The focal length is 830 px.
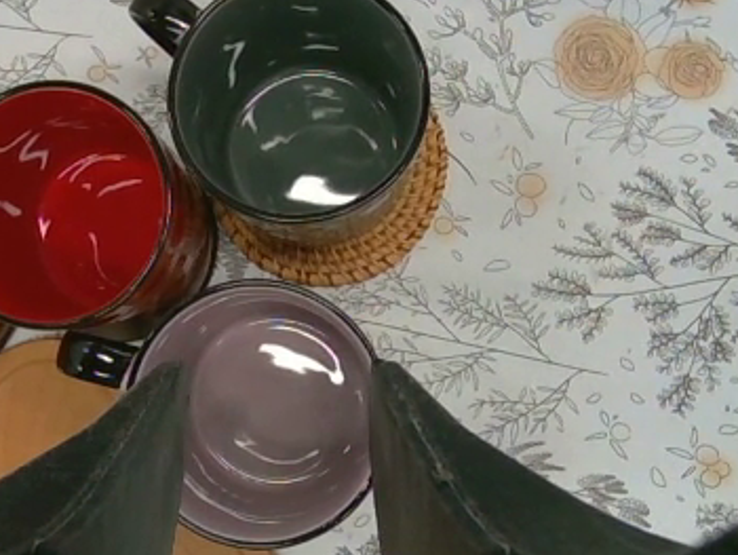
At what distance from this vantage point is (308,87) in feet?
1.191

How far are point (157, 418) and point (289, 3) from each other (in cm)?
22.6

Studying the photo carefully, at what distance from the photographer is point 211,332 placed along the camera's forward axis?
29.1cm

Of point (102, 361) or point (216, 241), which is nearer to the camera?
point (102, 361)

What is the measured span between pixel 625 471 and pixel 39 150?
0.279 metres

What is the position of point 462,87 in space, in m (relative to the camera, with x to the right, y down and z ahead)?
(0.042, -0.086, 0.380)

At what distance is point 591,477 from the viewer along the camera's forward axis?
36.4 cm

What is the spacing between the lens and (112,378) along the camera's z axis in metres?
0.284

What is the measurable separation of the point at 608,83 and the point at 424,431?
0.308 metres

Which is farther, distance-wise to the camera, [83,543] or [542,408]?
[542,408]

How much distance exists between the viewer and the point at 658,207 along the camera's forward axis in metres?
0.375

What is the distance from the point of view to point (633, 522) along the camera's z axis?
14.27 inches

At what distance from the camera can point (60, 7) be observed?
0.383 metres

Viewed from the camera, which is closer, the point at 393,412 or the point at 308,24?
the point at 393,412

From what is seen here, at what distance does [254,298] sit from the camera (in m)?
0.282

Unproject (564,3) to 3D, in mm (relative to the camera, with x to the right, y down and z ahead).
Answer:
(87, -124, 384)

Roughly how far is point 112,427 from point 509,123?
0.302m
